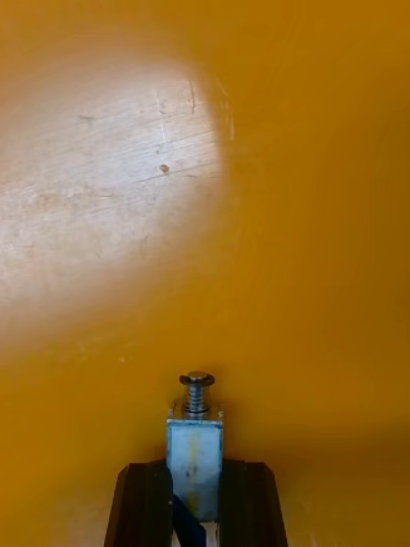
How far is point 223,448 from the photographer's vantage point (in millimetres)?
105

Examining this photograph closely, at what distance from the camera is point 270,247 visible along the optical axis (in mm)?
97

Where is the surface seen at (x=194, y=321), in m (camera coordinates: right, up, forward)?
(-0.002, -0.010, 0.101)

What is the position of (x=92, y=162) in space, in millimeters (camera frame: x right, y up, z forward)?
(-23, 22, 98)

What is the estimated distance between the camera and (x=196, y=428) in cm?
9.8

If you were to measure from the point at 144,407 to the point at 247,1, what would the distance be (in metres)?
0.083

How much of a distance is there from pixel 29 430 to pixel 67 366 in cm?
1.8

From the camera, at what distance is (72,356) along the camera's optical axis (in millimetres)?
105

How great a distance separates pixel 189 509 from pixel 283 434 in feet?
0.078

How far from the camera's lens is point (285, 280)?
0.320ft

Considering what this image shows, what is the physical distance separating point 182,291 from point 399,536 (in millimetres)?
67

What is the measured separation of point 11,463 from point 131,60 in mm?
90

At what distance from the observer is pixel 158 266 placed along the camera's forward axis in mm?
100

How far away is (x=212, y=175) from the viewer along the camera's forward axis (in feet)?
0.314

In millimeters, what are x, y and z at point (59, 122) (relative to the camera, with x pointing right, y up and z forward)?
(-29, 30, 97)

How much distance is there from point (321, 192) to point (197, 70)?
0.033 meters

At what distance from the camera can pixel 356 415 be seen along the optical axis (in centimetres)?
10.0

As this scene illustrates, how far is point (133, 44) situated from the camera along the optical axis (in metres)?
0.093
